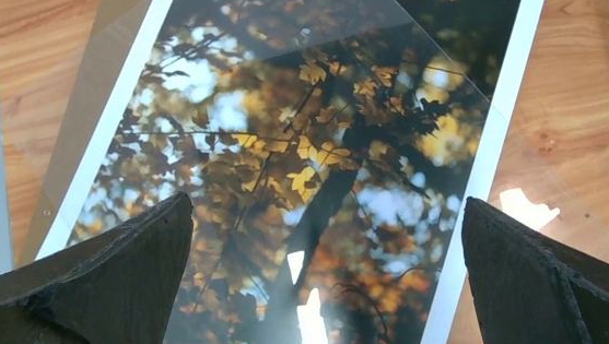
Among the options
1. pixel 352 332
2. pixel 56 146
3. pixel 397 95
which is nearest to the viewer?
pixel 352 332

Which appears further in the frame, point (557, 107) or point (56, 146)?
point (56, 146)

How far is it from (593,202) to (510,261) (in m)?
0.276

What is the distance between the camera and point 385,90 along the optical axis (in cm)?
35.5

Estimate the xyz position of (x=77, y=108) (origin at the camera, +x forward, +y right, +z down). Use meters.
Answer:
(0.383, -0.181, -0.051)

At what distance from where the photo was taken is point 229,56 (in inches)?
14.63

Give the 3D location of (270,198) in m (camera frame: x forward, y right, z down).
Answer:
(0.351, -0.024, 0.019)

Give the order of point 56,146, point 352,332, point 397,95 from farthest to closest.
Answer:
point 56,146, point 397,95, point 352,332

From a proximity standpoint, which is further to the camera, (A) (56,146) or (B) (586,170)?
(A) (56,146)

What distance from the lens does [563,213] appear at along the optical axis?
33.4 centimetres

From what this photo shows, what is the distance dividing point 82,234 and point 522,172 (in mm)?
329

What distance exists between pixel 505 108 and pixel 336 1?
15.5cm

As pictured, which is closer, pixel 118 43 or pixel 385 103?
pixel 385 103

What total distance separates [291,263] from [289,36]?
0.572 ft

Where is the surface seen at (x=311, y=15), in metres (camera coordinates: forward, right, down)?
(0.370, 0.006, -0.124)

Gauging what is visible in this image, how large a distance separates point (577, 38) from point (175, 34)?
321 millimetres

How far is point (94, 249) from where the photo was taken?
101 mm

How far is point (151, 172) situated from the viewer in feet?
1.191

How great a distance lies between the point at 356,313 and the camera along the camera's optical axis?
13.01 inches

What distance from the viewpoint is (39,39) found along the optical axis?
0.410m

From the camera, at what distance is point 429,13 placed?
1.182 ft

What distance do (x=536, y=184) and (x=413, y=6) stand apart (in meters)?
0.165

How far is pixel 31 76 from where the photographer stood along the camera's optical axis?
0.403m
